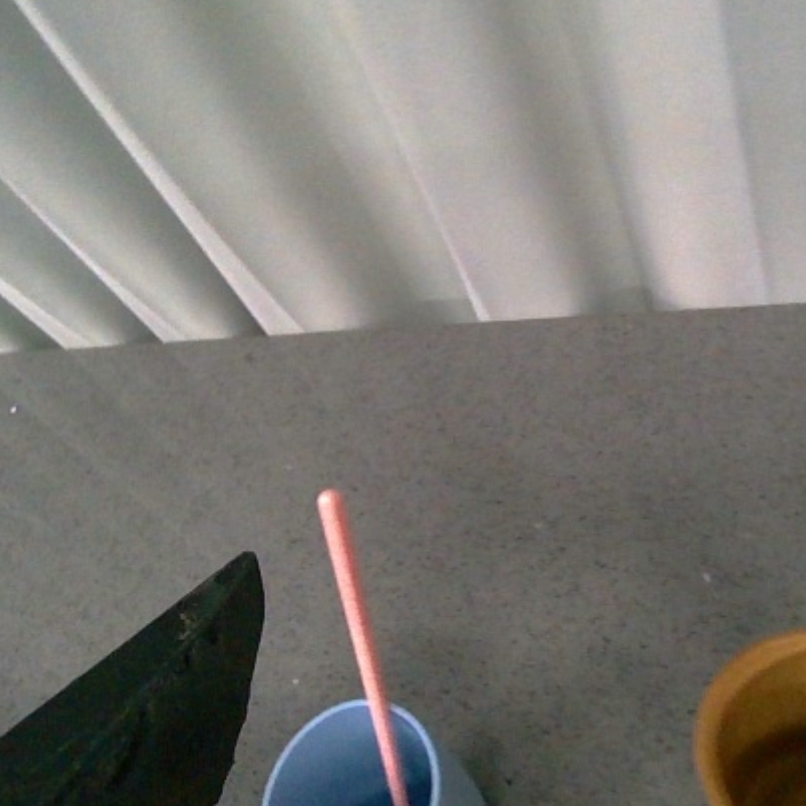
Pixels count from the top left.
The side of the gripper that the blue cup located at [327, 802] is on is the left.
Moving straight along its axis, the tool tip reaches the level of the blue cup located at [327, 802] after 14 cm.
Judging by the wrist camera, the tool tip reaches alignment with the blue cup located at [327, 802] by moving down.
